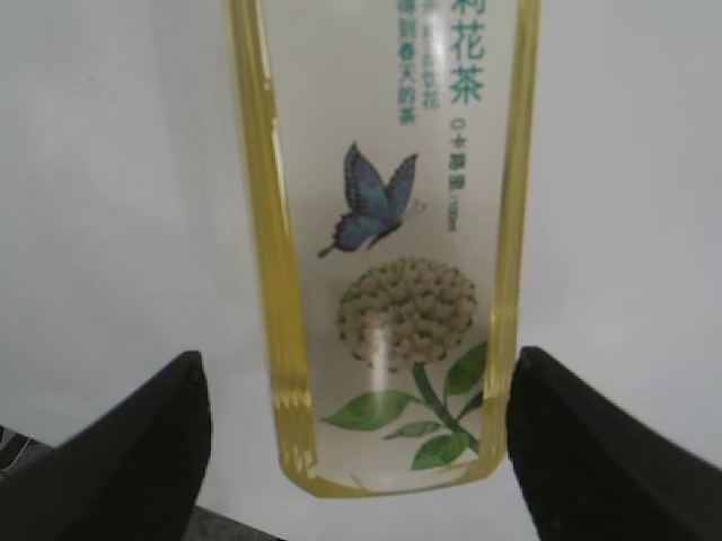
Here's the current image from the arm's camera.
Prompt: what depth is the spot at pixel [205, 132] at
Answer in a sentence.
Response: The range from the camera to the spot at pixel [205, 132] is 6.1 inches.

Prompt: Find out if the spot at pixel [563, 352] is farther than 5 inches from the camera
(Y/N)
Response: Y

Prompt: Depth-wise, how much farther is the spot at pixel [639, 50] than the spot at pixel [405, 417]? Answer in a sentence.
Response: The spot at pixel [639, 50] is farther from the camera than the spot at pixel [405, 417] by 1.6 inches.

